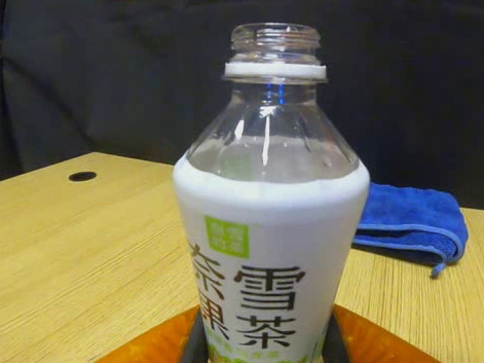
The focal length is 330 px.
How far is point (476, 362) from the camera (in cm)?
13.5
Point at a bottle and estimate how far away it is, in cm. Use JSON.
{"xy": [270, 175], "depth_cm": 6.8}
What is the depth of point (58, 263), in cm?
24.8
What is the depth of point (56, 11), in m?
0.486
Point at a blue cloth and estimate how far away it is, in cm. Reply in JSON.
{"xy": [411, 221], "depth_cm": 27.0}
